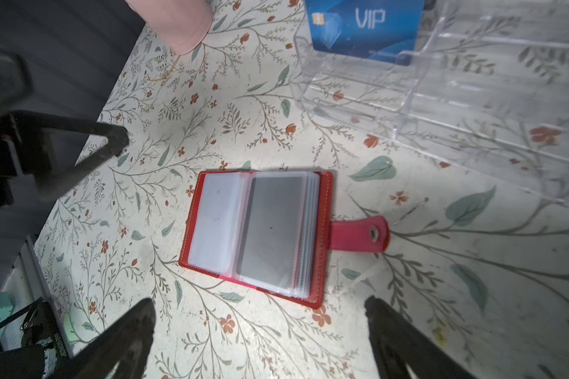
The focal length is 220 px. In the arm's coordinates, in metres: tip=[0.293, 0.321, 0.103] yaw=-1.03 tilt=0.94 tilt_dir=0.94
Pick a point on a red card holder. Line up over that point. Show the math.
Red card holder: pixel (354, 236)
Going straight down, the gripper lands at: (316, 299)
Gap right in the picture: about 0.033 m
Gap up in the picture: about 0.042 m
Picture right, in the arm's axes = (cos(yaw), sin(yaw)) = (cos(-1.03), sin(-1.03)) = (0.515, -0.857)
Picture up, in the arm's axes = (-sin(yaw), cos(yaw)) = (0.857, 0.515)
Move = gap right * picture right + gap up * picture up = 0.033 * (0.515, -0.857) + 0.042 * (0.857, 0.515) = (0.053, -0.007) m
New position = tip + move = (0.293, 0.321) + (0.053, -0.007) = (0.346, 0.314) m
Length of the move = sqrt(0.053^2 + (-0.007)^2) = 0.053 m
Already lined up (within 0.02 m)? 0.053 >= 0.02, so no
